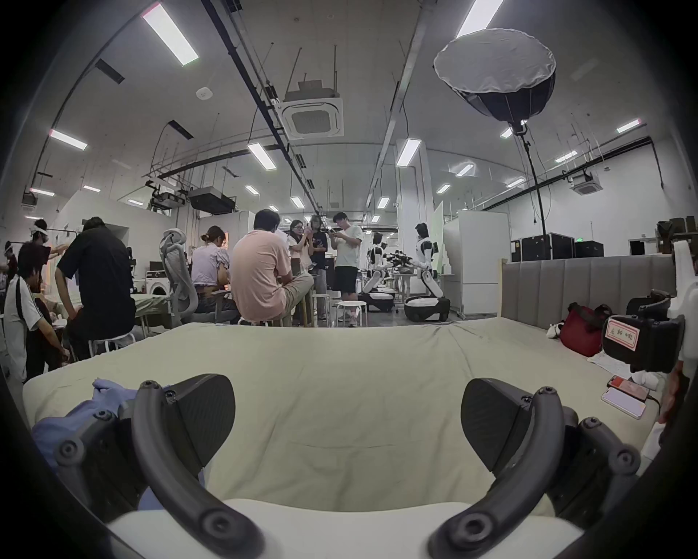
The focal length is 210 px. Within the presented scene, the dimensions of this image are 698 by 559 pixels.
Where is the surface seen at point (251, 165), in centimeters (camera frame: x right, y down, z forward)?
(-327.3, -384.1, 573.7)

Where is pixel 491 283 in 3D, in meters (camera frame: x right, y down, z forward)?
(2.330, 0.059, 2.896)

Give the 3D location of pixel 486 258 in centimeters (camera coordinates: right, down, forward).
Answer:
(222.7, -35.7, 289.6)

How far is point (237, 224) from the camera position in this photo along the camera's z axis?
20.631 ft

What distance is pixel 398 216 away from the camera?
5942mm

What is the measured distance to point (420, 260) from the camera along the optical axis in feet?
9.99

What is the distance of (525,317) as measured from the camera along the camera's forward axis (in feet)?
2.84

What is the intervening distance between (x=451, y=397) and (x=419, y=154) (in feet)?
23.24

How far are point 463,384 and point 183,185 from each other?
8368mm

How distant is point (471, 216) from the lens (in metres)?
2.90

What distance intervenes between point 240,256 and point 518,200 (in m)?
8.51

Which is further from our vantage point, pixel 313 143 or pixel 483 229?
pixel 313 143

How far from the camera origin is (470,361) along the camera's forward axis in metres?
0.57

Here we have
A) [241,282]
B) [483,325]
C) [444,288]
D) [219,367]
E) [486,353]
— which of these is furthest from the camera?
[444,288]

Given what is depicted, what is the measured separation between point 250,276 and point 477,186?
8.17 meters

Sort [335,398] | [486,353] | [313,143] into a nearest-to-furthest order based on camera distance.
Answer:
[335,398], [486,353], [313,143]

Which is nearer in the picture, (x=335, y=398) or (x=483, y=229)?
(x=335, y=398)

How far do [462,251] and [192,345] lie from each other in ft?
11.27

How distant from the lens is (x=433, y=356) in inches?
25.70

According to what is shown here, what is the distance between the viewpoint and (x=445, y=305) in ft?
9.41

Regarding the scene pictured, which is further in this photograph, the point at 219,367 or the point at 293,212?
the point at 293,212

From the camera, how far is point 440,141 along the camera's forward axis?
5.18 m

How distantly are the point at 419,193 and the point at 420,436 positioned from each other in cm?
649.0
